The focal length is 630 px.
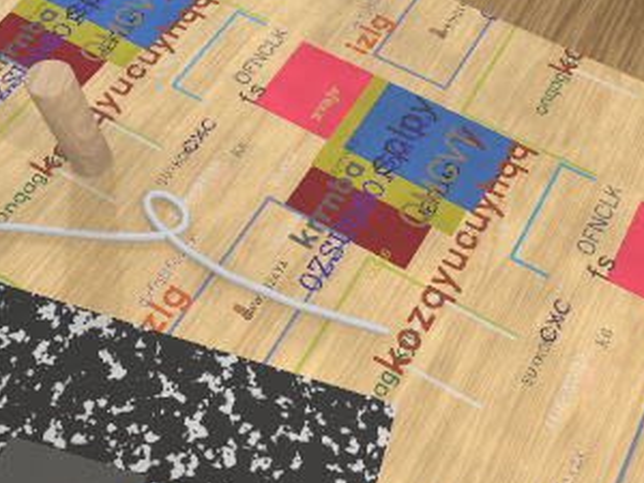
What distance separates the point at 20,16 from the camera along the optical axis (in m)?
0.512

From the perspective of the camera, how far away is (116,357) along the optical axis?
38.1 cm

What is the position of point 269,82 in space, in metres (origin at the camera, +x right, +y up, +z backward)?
(-0.039, 0.117, -0.485)

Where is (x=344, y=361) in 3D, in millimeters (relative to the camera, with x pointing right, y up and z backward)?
(14, -74, -383)

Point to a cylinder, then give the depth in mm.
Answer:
(69, 116), 389 mm

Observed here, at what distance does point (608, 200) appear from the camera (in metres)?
0.442

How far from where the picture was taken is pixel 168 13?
516mm

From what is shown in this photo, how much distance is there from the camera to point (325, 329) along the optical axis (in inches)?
15.46

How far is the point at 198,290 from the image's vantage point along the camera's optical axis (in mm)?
404

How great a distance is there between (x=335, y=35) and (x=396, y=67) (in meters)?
0.055

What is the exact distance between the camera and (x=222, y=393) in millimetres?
372

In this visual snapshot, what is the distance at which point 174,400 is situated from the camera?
369 millimetres
